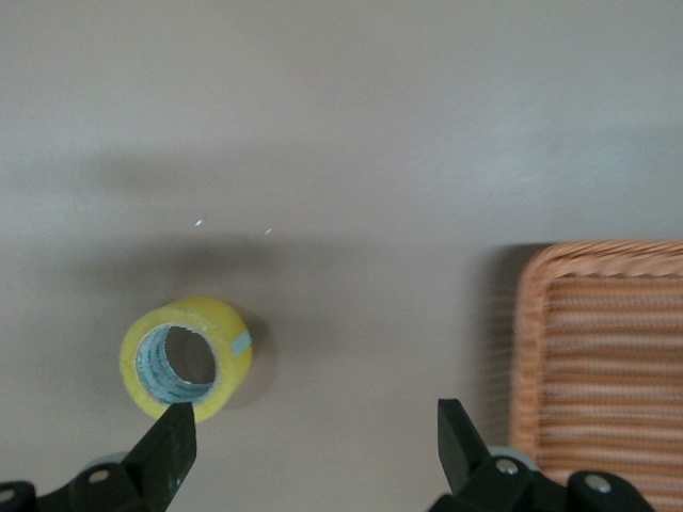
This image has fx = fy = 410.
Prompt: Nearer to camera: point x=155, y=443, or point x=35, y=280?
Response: point x=155, y=443

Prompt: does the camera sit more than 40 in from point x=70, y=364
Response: no

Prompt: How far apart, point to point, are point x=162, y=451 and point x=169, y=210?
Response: 12.1 in

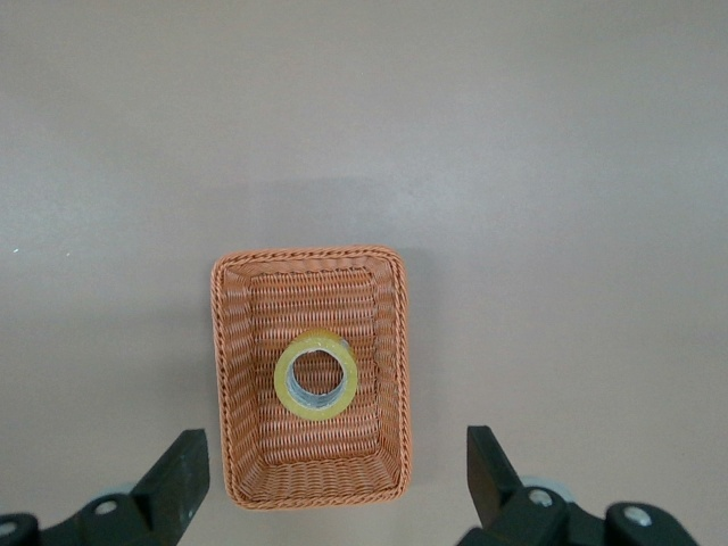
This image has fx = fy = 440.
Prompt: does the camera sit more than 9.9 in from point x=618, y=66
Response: yes

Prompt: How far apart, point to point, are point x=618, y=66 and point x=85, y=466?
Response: 36.6 in

